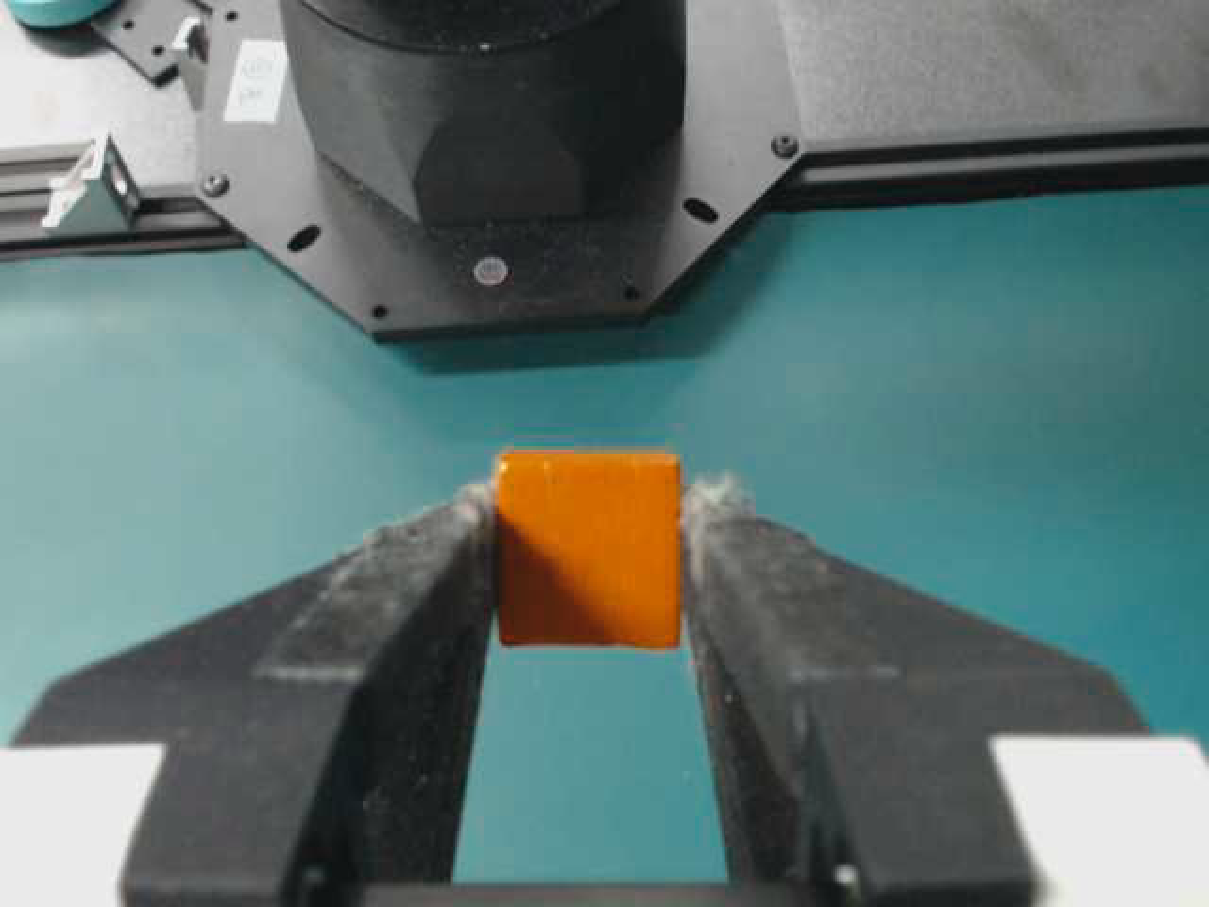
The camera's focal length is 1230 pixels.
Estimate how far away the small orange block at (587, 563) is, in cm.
15.9
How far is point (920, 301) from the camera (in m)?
0.396
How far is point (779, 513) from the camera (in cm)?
36.8
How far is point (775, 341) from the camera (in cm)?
39.2
